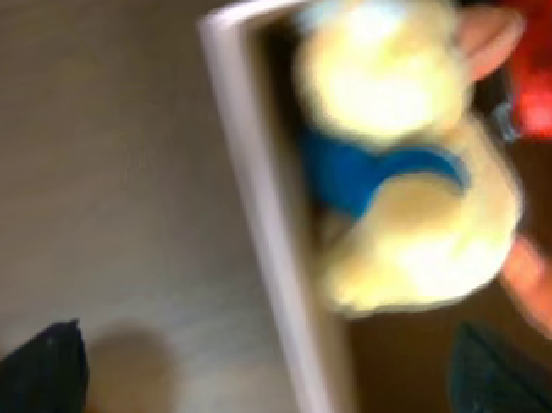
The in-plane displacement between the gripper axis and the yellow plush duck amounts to 3.9 centimetres right and 0.2 centimetres up.
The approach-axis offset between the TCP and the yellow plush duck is 6.2 centimetres.
